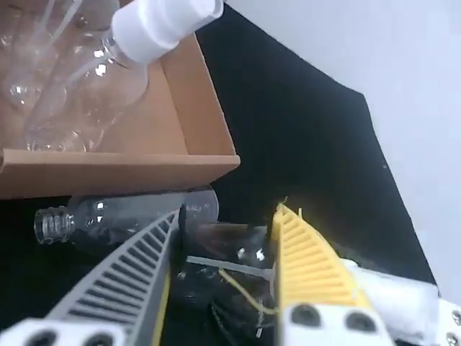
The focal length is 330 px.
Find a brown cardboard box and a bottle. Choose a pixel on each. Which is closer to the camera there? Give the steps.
Brown cardboard box: pixel (173, 143), depth ≈ 28.4 cm
Bottle: pixel (95, 223), depth ≈ 20.1 cm
Depths: 20.1 < 28.4
Closer to the camera: bottle
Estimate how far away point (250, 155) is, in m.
0.352
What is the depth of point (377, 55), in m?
0.718
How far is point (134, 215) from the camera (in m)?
0.222
